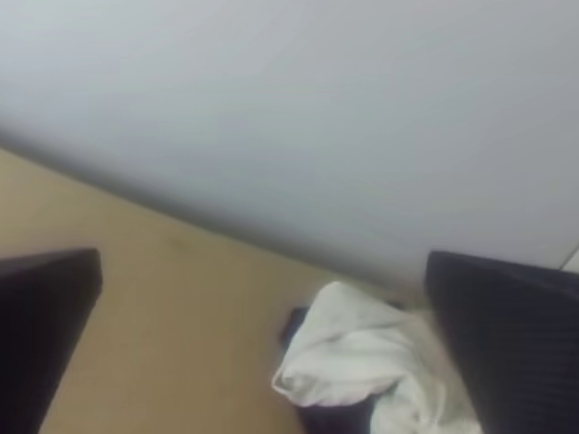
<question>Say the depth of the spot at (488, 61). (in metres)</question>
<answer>It's about 0.59 m away.</answer>
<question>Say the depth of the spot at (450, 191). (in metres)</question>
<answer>It's about 0.71 m away.</answer>
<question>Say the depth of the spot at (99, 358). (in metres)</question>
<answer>It's about 0.45 m away.</answer>
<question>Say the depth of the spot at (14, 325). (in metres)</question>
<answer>It's about 0.07 m away.</answer>
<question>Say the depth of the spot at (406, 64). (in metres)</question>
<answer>It's about 0.60 m away.</answer>
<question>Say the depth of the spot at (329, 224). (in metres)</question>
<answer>It's about 0.75 m away.</answer>
